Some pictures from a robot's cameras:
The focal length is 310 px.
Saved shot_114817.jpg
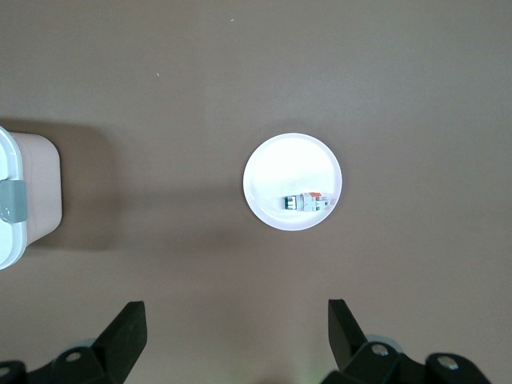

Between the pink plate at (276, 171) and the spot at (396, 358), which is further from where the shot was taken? The pink plate at (276, 171)
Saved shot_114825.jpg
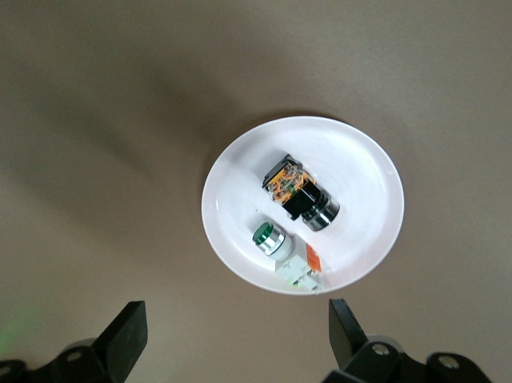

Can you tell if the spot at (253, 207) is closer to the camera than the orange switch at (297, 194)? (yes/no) No
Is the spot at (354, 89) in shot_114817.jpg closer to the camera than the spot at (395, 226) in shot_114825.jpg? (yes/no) No
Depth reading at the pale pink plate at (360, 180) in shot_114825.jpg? ~278 millimetres
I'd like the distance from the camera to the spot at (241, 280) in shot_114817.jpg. ~636 millimetres
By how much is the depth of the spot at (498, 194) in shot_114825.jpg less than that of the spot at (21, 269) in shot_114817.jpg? 369 millimetres
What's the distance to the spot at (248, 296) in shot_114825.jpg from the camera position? ~352 millimetres
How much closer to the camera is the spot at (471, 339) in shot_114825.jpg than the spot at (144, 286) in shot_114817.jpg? 291 millimetres
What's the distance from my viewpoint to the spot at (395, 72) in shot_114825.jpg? ~245 millimetres
